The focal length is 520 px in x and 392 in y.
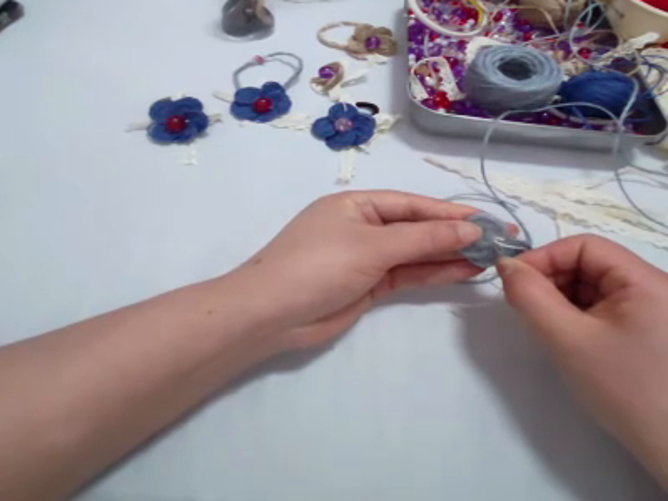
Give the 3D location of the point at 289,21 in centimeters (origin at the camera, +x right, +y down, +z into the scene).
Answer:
(-4.5, -28.7, 44.6)

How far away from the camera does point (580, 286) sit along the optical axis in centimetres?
28.1

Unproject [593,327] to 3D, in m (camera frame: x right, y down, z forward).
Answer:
(0.107, 0.040, 0.238)

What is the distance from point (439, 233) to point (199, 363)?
0.415 feet

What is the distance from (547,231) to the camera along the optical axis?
0.361 metres

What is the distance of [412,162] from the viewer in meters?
0.375

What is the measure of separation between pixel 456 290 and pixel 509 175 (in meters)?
0.126

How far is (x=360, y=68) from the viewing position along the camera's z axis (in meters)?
0.405

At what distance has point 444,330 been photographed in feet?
1.070

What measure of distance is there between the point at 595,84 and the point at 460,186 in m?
0.147

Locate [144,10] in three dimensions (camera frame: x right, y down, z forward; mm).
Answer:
(-185, -294, 436)

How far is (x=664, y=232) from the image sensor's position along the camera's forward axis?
1.199ft

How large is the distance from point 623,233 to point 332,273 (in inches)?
9.01

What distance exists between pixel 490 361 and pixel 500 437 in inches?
1.72

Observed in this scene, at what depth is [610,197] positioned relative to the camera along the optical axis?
0.365 meters

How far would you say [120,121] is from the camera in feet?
1.214

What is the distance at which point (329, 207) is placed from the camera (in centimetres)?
27.3
